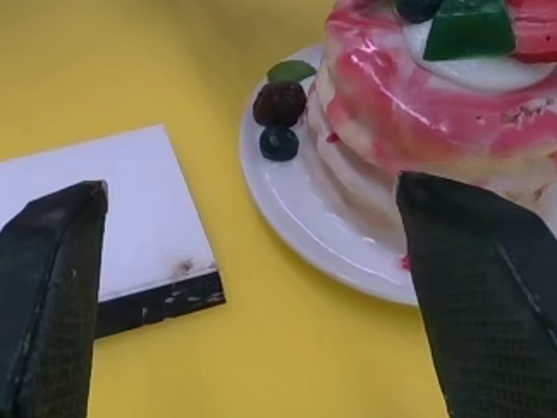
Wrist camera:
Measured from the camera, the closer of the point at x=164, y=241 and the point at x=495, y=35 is the point at x=495, y=35.
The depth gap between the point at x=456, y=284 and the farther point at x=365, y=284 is 133 mm.
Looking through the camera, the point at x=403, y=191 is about 101 mm away.
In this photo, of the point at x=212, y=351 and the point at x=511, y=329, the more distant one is the point at x=212, y=351.
